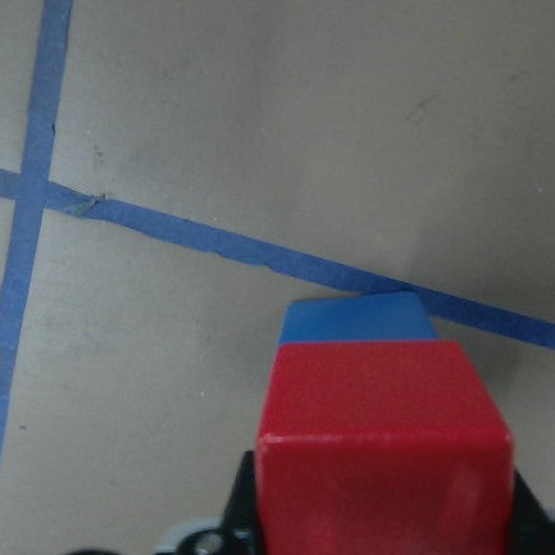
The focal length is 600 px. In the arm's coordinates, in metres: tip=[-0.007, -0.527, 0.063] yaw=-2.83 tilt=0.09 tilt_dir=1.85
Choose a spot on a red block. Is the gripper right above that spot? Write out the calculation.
Red block: at (383, 462)
Going straight down, the gripper lands at: (360, 383)
Offset right in the picture ≈ 0.000 m
Offset up in the picture ≈ 0.029 m (measured parallel to the ground, though from here the point appears below the landing spot)
Picture right, in the arm's axes = (cos(yaw), sin(yaw)) = (cos(-2.83), sin(-2.83)) = (-0.952, -0.307)
Picture up, in the arm's axes = (-sin(yaw), cos(yaw)) = (0.307, -0.952)
Move = offset right × picture right + offset up × picture up = 0.000 × (-0.952, -0.307) + 0.029 × (0.307, -0.952) = (0.009, -0.028) m
Goal = tip + move = (-0.007, -0.527) + (0.009, -0.028) = (0.002, -0.555) m
Distance to move = √(0.009² + (-0.028)²) = 0.029 m
Lined up (within 0.02 m)? 0.029 ≥ 0.02, so no
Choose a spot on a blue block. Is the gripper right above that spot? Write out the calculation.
Blue block: at (395, 317)
Going straight down, the gripper lands at: (360, 383)
Offset right in the picture ≈ 0.010 m
Offset up in the picture ≈ 0.035 m
Picture right, in the arm's axes = (cos(yaw), sin(yaw)) = (cos(-2.83), sin(-2.83)) = (-0.952, -0.307)
Picture up, in the arm's axes = (-sin(yaw), cos(yaw)) = (0.307, -0.952)
Move = offset right × picture right + offset up × picture up = 0.010 × (-0.952, -0.307) + 0.035 × (0.307, -0.952) = (0.001, -0.036) m
Goal = tip + move = (-0.007, -0.527) + (0.001, -0.036) = (-0.006, -0.563) m
Distance to move = √(0.001² + (-0.036)²) = 0.036 m
Lined up (within 0.02 m)? 0.036 ≥ 0.02, so no
